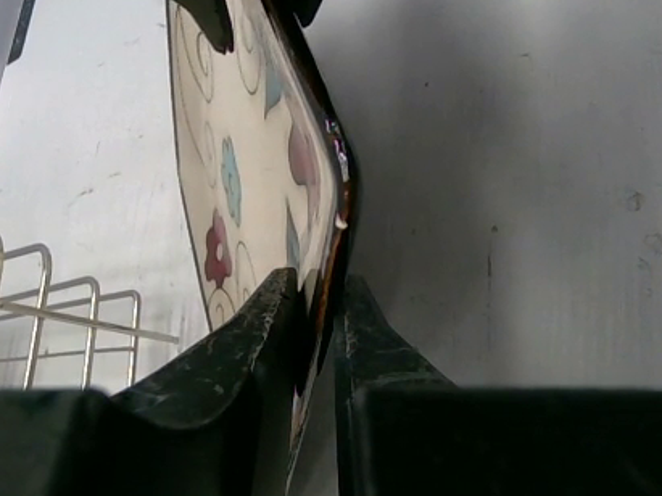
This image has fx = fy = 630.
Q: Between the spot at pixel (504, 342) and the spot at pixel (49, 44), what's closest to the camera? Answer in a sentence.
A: When the spot at pixel (504, 342) and the spot at pixel (49, 44) are compared by distance to the camera, the closer is the spot at pixel (504, 342).
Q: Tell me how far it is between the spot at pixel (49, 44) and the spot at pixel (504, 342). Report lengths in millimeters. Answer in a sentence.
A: A string stretched from the spot at pixel (49, 44) to the spot at pixel (504, 342) would measure 514 millimeters.
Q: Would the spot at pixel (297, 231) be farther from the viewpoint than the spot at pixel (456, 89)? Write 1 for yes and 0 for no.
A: 0
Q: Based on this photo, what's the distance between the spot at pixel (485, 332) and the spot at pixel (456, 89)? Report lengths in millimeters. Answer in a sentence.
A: The segment joining the spot at pixel (485, 332) and the spot at pixel (456, 89) has a length of 97 millimeters.
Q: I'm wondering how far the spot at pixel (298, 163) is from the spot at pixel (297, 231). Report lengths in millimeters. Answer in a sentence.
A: A straight line from the spot at pixel (297, 231) to the spot at pixel (298, 163) would be 18 millimeters long.
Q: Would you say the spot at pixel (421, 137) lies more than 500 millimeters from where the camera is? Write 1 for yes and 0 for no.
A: 0
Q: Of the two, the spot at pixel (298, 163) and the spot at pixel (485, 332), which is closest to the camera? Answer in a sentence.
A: Checking the spot at pixel (298, 163) against the spot at pixel (485, 332), the one with less depth is the spot at pixel (298, 163).
